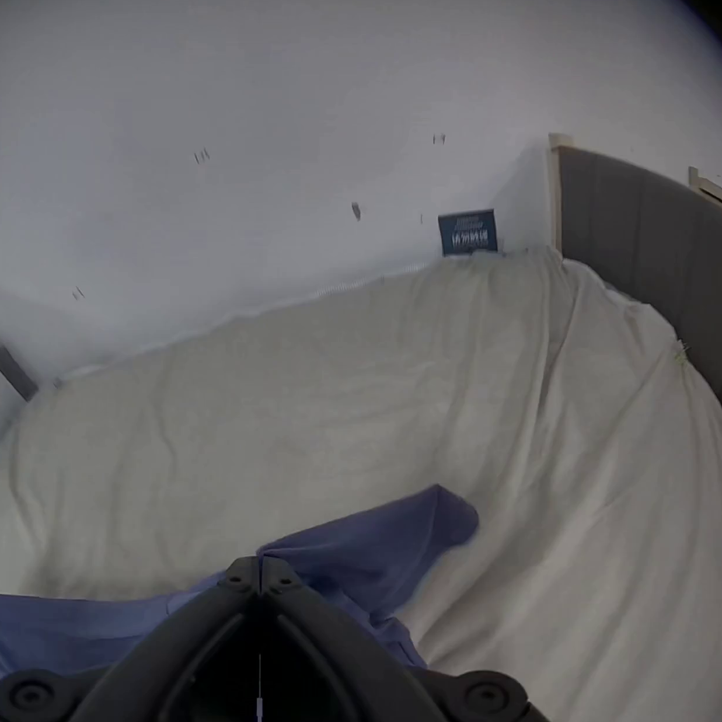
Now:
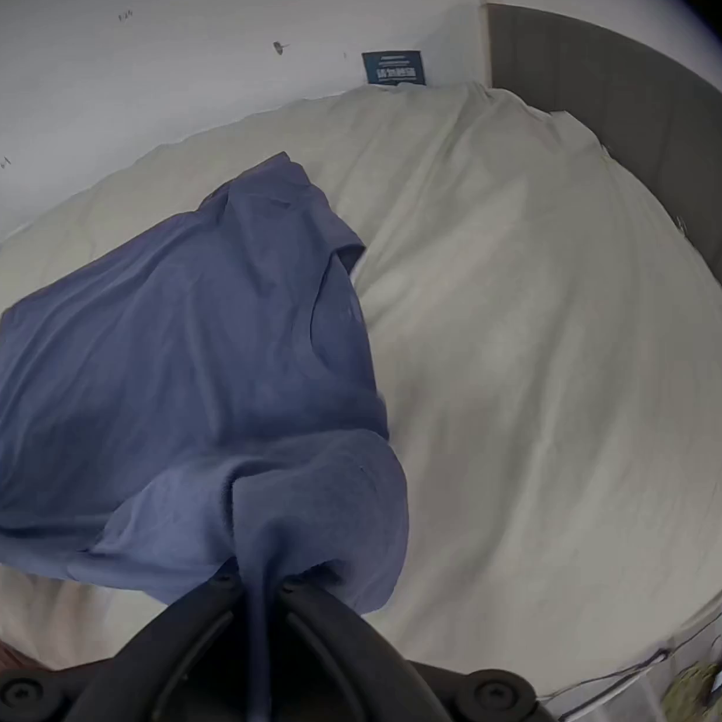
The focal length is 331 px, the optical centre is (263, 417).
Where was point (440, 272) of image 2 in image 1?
[524, 592]
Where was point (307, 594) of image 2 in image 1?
on the gripper
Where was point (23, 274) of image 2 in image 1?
[96, 445]
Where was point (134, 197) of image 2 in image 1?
[215, 394]
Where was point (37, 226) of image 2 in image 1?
[110, 377]
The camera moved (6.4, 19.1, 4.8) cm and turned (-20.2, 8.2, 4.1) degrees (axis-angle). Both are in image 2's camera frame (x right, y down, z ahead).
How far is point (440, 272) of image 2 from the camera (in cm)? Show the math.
Match in image 1: (524, 592)
Lens distortion: too large to triangulate
Depth: about 25.7 cm
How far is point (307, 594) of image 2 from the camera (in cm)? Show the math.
Match in image 1: it moves with the camera, so can't triangulate
Depth: about 8.0 cm
